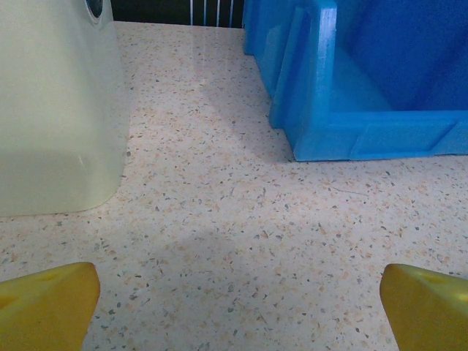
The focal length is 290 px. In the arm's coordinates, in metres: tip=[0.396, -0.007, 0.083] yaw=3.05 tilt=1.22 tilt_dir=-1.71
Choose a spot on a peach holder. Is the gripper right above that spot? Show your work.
Peach holder: pixel (51, 110)
Going straight down, the gripper lands at: (221, 335)
Gap right in the image: about -0.083 m
Gap up in the image: about 0.066 m
Image right, in the arm's axes = (cos(yaw), sin(yaw)) = (cos(3.05), sin(3.05)) = (-0.996, 0.091)
Image up, in the arm's axes = (-sin(yaw), cos(yaw)) = (-0.091, -0.996)
Move = gap right * image right + gap up * image up = -0.083 * (-0.996, 0.091) + 0.066 * (-0.091, -0.996) = (0.077, -0.073) m
Goal = tip + move = (0.396, -0.007) + (0.077, -0.073) = (0.473, -0.080) m
Length of the move = sqrt(0.077^2 + (-0.073)^2) = 0.106 m
Lined up (within 0.02 m)? 0.106 >= 0.02, so no
